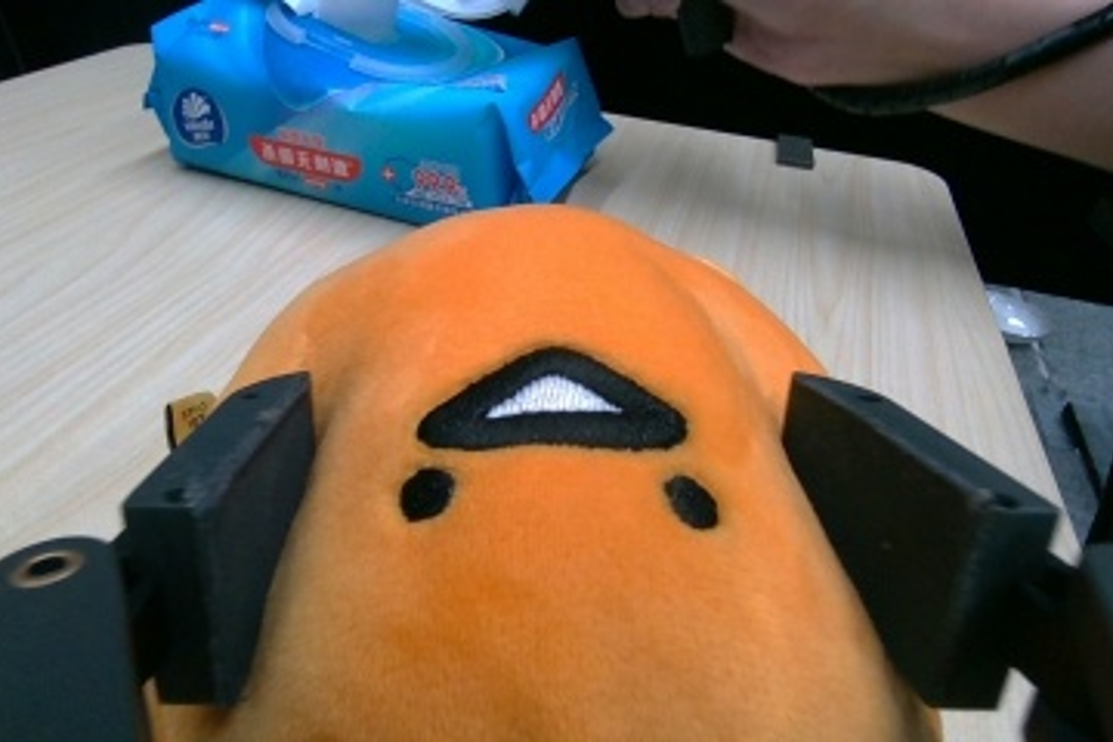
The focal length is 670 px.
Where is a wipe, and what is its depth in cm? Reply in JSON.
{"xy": [431, 125], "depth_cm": 27.6}
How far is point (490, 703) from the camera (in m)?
0.063
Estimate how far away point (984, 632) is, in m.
0.067
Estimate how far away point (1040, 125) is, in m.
0.286
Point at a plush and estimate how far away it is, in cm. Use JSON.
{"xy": [558, 579], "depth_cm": 6.9}
